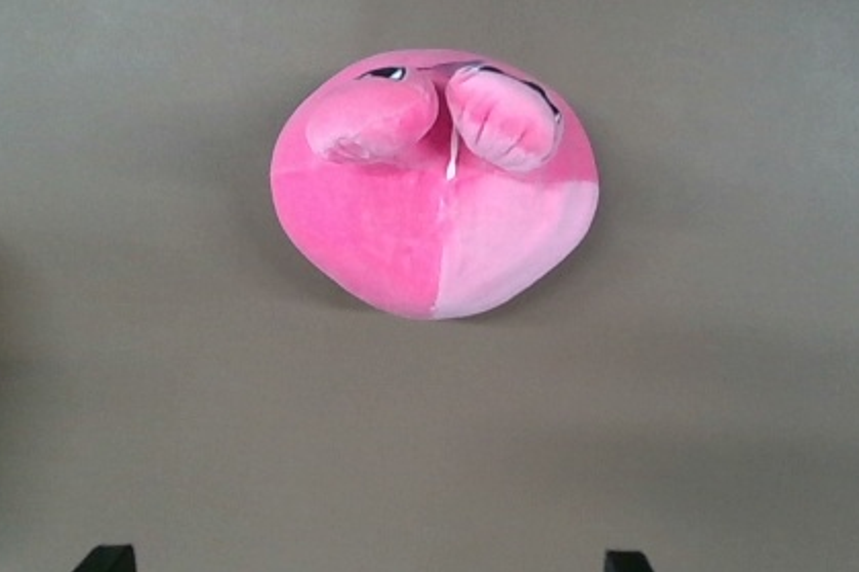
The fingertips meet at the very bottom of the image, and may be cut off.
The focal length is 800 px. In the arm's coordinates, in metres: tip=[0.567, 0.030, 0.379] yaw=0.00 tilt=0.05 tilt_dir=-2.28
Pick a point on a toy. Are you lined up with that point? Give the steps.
Toy: at (437, 187)
Where the gripper would land: (422, 314)
Error right in the image ~ 0.010 m
Error up in the image ~ 0.070 m
Image right, in the arm's axes = (cos(yaw), sin(yaw)) = (cos(0.00), sin(0.00)) = (1.000, 0.000)
Image up, in the arm's axes = (-sin(yaw), cos(yaw)) = (0.000, 1.000)
Move = error right * image right + error up * image up = 0.010 * (1.000, 0.000) + 0.070 * (0.000, 1.000) = (0.010, 0.070) m
Target = tip + move = (0.567, 0.030) + (0.010, 0.070) = (0.577, 0.100) m
Length of the move = sqrt(0.010**2 + 0.070**2) = 0.071 m
Lined up (within 0.02 m)? 0.071 >= 0.02, so no
